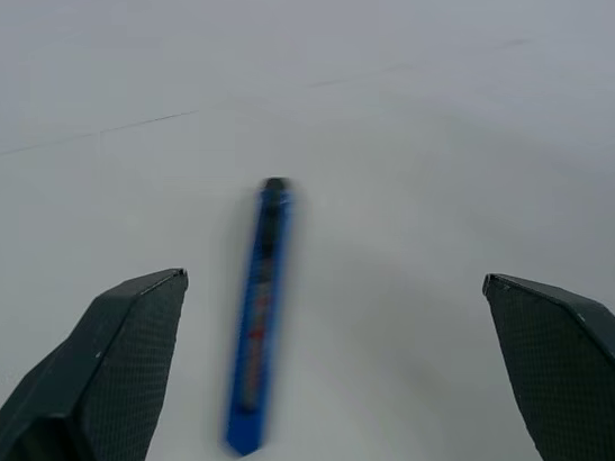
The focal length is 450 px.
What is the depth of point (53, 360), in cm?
6.3
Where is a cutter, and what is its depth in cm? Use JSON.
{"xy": [256, 315], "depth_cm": 18.6}
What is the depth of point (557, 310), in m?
0.075
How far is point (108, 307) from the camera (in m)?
0.072
